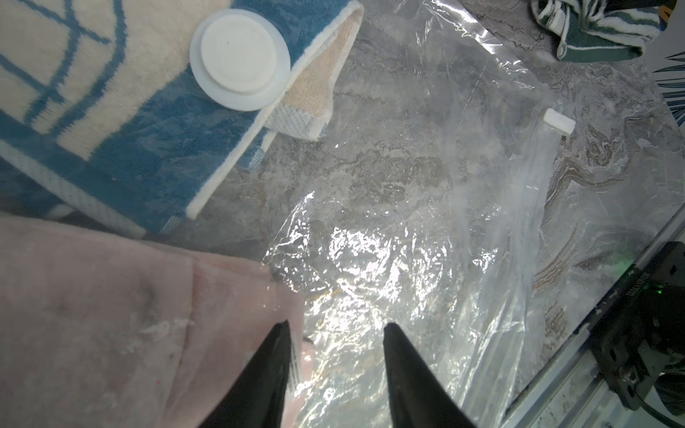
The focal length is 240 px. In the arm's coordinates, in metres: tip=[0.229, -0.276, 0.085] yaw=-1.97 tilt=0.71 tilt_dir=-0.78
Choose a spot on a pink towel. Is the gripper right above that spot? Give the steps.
Pink towel: pixel (111, 296)
Going straight down, the gripper lands at: (306, 302)
Gap right in the image ~ -0.096 m
Gap up in the image ~ 0.014 m
Image right, in the arm's axes = (cos(yaw), sin(yaw)) = (cos(-1.97), sin(-1.97)) = (-0.389, -0.921)
Image up, in the arm's axes = (-sin(yaw), cos(yaw)) = (0.921, -0.389)
Move = gap right * image right + gap up * image up = -0.096 * (-0.389, -0.921) + 0.014 * (0.921, -0.389) = (0.050, 0.083) m
New position = tip + move = (0.229, -0.276) + (0.050, 0.083) = (0.279, -0.193) m
Length of the move = sqrt(0.050**2 + 0.083**2) = 0.097 m
Lined up (within 0.02 m)? 0.097 >= 0.02, so no
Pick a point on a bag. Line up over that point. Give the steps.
Bag: pixel (408, 240)
Going straight down, the gripper lands at: (306, 302)
Gap right in the image ~ 0.082 m
Gap up in the image ~ 0.040 m
Image right, in the arm's axes = (cos(yaw), sin(yaw)) = (cos(-1.97), sin(-1.97)) = (-0.389, -0.921)
Image up, in the arm's axes = (-sin(yaw), cos(yaw)) = (0.921, -0.389)
Move = gap right * image right + gap up * image up = 0.082 * (-0.389, -0.921) + 0.040 * (0.921, -0.389) = (0.005, -0.091) m
New position = tip + move = (0.229, -0.276) + (0.005, -0.091) = (0.234, -0.367) m
Length of the move = sqrt(0.005**2 + (-0.091)**2) = 0.091 m
Lined up before moving (within 0.02 m)? 0.091 >= 0.02, so no
